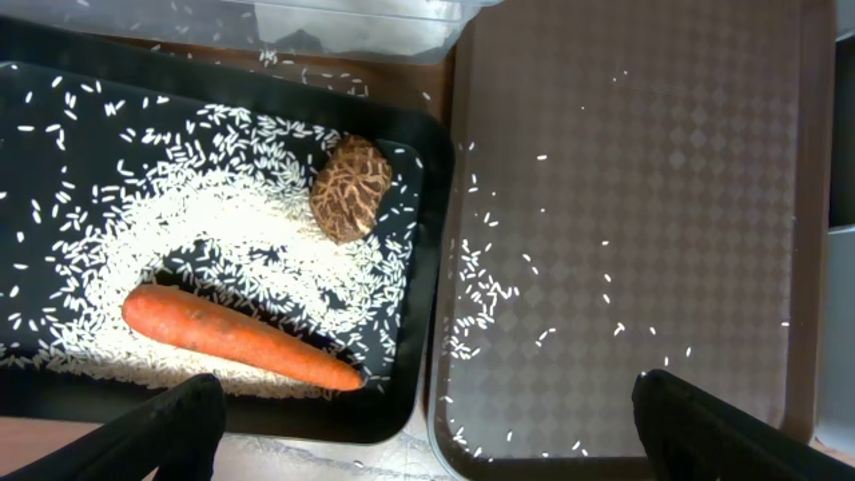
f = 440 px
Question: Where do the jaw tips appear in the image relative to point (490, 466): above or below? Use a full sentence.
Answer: The jaw tips appear above point (490, 466) in the image.

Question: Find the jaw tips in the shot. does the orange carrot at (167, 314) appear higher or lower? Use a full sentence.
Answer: The orange carrot at (167, 314) is higher in the shot.

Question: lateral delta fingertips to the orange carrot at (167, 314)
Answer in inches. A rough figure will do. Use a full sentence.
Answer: The off-center distance of the orange carrot at (167, 314) from the gripper centerline is 5 in left.

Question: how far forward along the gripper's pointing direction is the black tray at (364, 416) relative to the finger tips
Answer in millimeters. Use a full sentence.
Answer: Moving straight along its axis, the tool tip reaches the level of the black tray at (364, 416) after 119 mm.

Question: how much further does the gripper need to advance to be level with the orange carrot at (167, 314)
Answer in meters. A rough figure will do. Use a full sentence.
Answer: To be level with the orange carrot at (167, 314), the gripper must still advance 0.12 m.

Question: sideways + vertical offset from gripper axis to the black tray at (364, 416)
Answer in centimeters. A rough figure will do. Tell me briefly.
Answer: Shift 4 cm left and 14 cm down.

